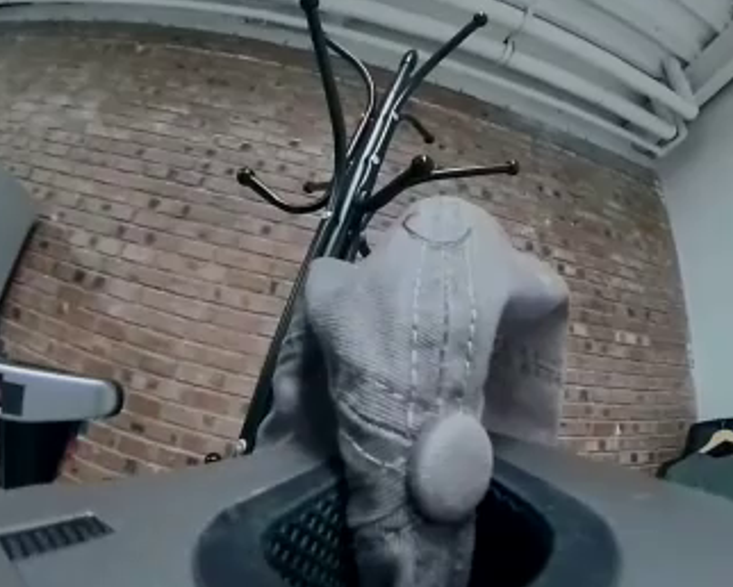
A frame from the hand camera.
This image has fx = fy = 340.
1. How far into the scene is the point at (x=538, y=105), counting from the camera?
1347 mm
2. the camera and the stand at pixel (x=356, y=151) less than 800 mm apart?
Yes
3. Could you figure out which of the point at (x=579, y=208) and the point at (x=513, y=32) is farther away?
The point at (x=579, y=208)
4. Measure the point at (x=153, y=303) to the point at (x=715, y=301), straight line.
2174 mm
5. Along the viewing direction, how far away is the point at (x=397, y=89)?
451 mm
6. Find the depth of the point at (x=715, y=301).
1078 mm
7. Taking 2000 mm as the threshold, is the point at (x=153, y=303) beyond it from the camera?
No
